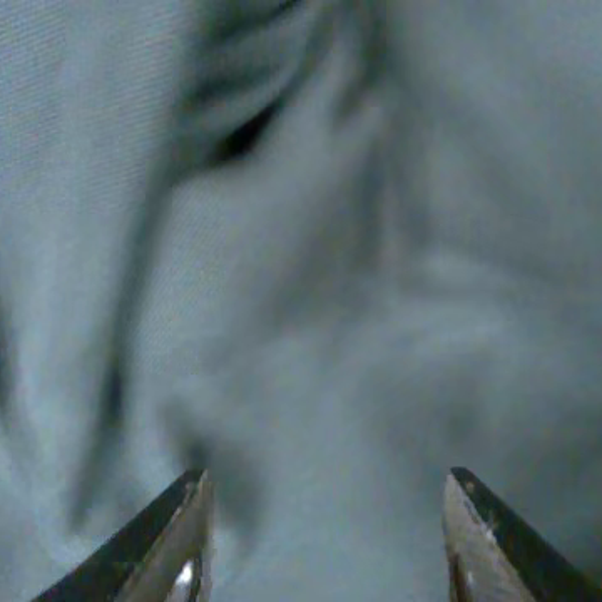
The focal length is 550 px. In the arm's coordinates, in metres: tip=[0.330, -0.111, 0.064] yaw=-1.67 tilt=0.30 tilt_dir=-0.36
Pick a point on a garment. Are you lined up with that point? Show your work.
Garment: pixel (326, 249)
Where the gripper would land: (312, 369)
Offset right in the picture ≈ 0.004 m
Offset up in the picture ≈ 0.037 m
Picture right, in the arm's axes = (cos(yaw), sin(yaw)) = (cos(-1.67), sin(-1.67)) = (-0.099, -0.995)
Picture up, in the arm's axes = (-sin(yaw), cos(yaw)) = (0.995, -0.099)
Move = offset right * picture right + offset up * picture up = 0.004 * (-0.099, -0.995) + 0.037 * (0.995, -0.099) = (0.036, -0.008) m
Goal = tip + move = (0.330, -0.111) + (0.036, -0.008) = (0.366, -0.119) m
Distance to move = sqrt(0.036^2 + (-0.008)^2) = 0.037 m
Lined up (within 0.02 m)? 0.037 >= 0.02, so no
